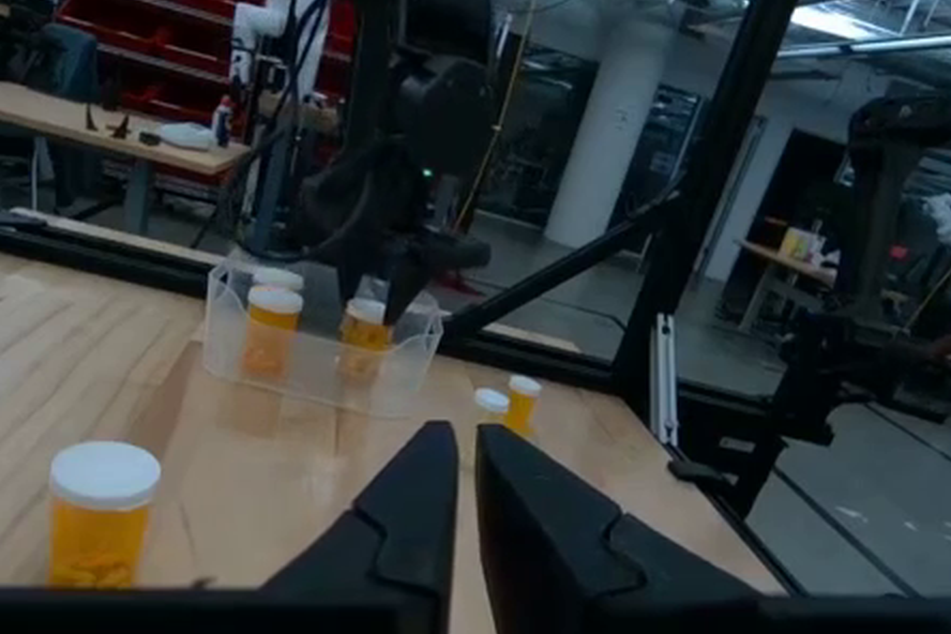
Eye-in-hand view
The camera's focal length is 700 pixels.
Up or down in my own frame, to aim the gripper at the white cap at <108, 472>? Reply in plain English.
Move the gripper down.
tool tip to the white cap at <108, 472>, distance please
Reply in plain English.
Around 23.2 cm, I'd say.
